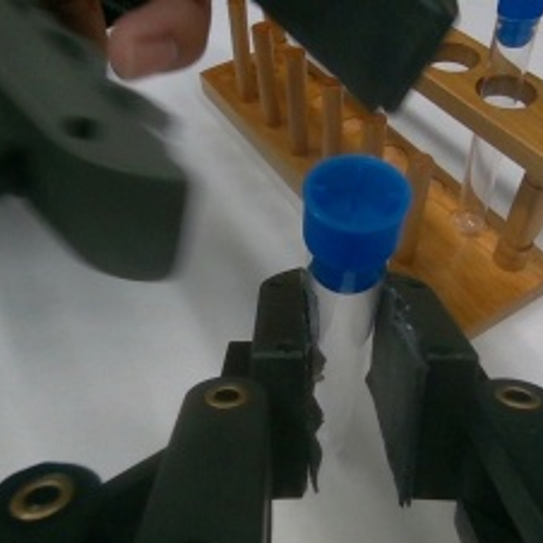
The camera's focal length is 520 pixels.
Which is the more faraway one, the wooden rack or the cap? the wooden rack
How wide is the cap, so I know how far to open the claw (millimeters)? 13 millimeters
what length is the cap
(Unit: millimeters) 20 millimeters
